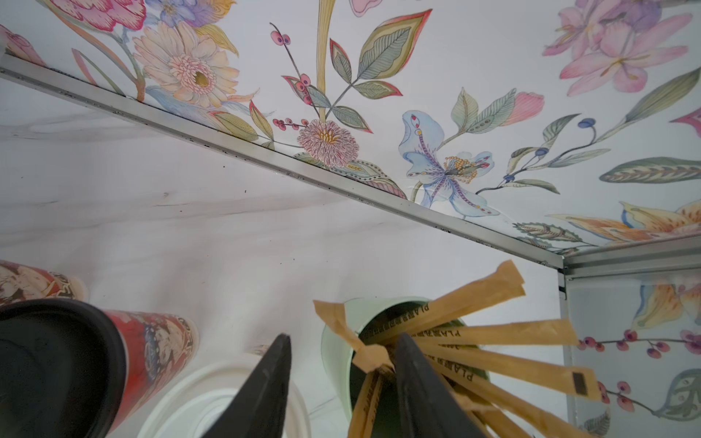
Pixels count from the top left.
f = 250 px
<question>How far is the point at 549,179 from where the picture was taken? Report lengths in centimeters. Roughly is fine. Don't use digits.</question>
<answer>Thirty-one centimetres</answer>
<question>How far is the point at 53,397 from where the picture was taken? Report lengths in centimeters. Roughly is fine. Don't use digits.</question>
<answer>Eleven centimetres</answer>
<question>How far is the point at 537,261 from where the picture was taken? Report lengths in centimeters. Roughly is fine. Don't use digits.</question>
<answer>Forty-two centimetres</answer>
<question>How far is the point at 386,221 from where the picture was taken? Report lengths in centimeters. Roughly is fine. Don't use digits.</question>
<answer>Thirty-seven centimetres</answer>
